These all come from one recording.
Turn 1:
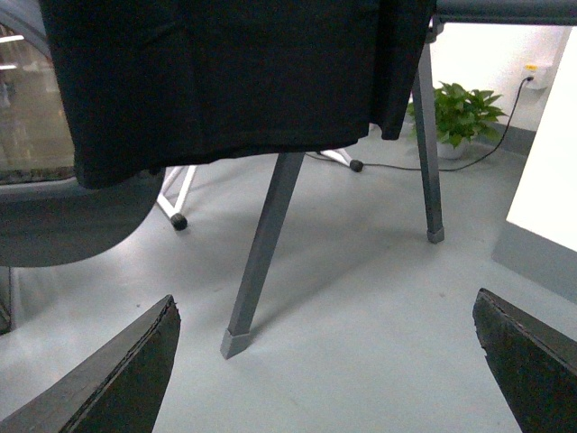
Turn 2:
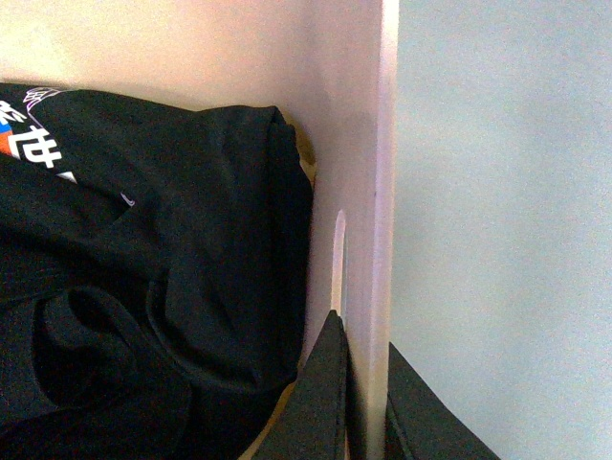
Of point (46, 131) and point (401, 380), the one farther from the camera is point (46, 131).
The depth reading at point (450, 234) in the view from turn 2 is 34.2 cm.
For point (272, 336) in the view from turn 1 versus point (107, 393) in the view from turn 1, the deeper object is point (272, 336) in the view from turn 1.
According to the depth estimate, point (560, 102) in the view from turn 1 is 76.5 cm from the camera.
